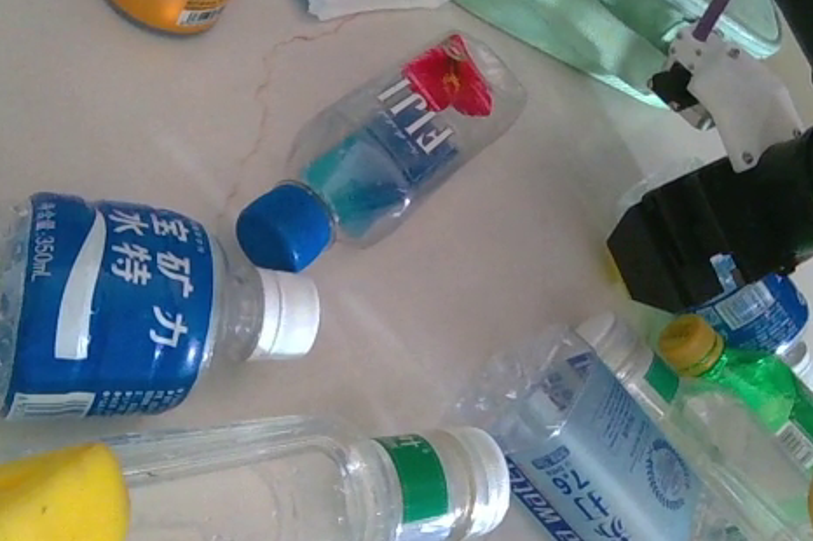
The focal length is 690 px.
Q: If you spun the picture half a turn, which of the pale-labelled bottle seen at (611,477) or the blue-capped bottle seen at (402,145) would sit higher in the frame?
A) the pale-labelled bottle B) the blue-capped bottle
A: A
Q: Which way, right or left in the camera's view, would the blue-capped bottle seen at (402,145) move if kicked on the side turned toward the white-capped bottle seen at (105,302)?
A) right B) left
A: A
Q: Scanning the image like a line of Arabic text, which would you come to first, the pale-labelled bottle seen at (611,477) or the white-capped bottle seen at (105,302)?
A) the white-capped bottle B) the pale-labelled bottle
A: B
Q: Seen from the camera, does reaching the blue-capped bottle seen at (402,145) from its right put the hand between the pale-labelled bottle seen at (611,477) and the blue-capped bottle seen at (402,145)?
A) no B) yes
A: B
